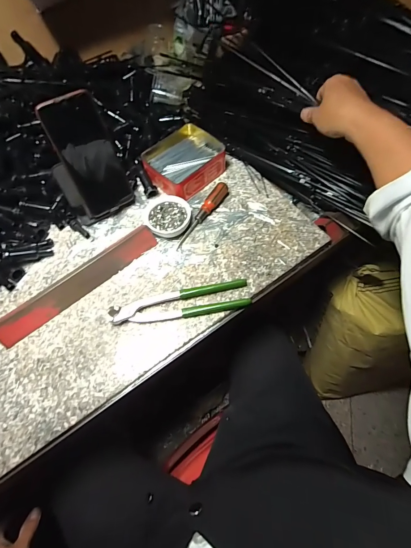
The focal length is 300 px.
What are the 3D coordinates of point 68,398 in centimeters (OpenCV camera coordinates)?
(-17.7, 16.1, 39.0)

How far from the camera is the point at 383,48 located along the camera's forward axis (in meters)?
0.479

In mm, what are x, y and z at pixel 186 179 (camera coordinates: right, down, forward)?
(-32, -157, 501)

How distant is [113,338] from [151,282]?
9.9 centimetres

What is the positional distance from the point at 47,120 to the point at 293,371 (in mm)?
551

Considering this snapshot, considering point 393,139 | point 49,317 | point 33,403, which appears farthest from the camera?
point 49,317

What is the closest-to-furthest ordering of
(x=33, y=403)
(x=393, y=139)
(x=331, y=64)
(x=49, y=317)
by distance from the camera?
(x=393, y=139) < (x=33, y=403) < (x=49, y=317) < (x=331, y=64)

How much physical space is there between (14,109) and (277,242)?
477 mm

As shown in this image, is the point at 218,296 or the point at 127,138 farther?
the point at 127,138

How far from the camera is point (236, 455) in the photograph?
0.424 m

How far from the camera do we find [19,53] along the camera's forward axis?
21.79 inches

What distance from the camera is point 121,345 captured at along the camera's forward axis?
1.377ft

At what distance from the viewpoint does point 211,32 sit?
59.1 centimetres

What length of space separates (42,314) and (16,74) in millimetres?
414

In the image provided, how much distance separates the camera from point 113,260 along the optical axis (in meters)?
0.471

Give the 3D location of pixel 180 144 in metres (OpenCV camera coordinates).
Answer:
(-0.048, -0.243, 0.567)

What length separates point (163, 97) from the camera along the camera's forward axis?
628 mm

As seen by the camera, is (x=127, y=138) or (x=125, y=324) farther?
(x=127, y=138)

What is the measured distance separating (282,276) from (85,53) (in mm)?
599

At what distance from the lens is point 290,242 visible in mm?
483

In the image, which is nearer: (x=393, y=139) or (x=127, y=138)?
(x=393, y=139)

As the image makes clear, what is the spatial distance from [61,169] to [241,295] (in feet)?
1.064

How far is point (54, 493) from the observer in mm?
502
